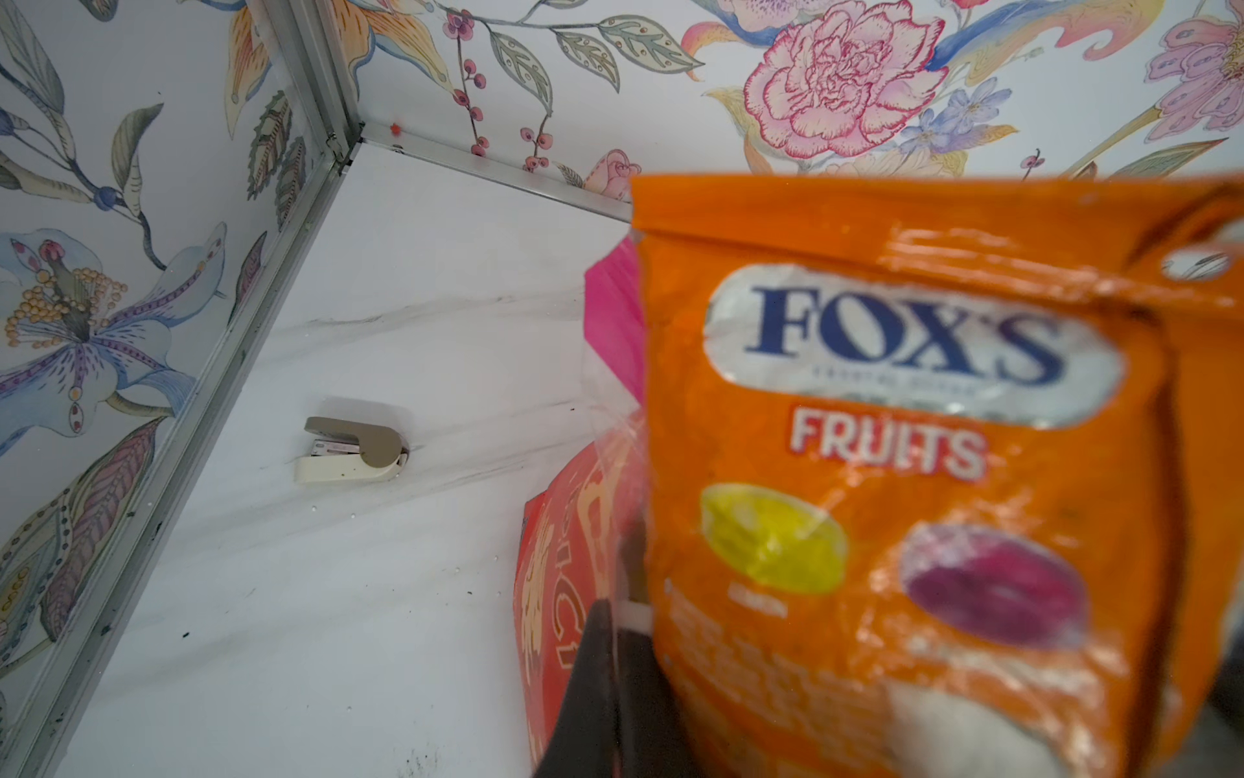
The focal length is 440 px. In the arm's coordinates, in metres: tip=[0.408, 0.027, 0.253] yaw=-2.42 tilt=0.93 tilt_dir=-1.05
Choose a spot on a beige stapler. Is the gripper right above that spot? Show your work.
Beige stapler: pixel (350, 451)
Going straight down, the gripper lands at: (616, 626)
Error right in the image ≈ -0.127 m
Error up in the image ≈ 0.089 m
Image right, in the arm's axes = (cos(yaw), sin(yaw)) = (cos(-2.42), sin(-2.42)) = (-0.751, -0.661)
Image up, in the arm's axes = (-sin(yaw), cos(yaw)) = (0.661, -0.751)
Move = error right × image right + error up × image up = -0.127 × (-0.751, -0.661) + 0.089 × (0.661, -0.751) = (0.154, 0.017) m
Goal = tip + move = (0.408, 0.027) + (0.154, 0.017) = (0.562, 0.044) m
Distance to move = √(0.154² + 0.017²) = 0.155 m
Lined up (within 0.02 m)? 0.155 ≥ 0.02, so no
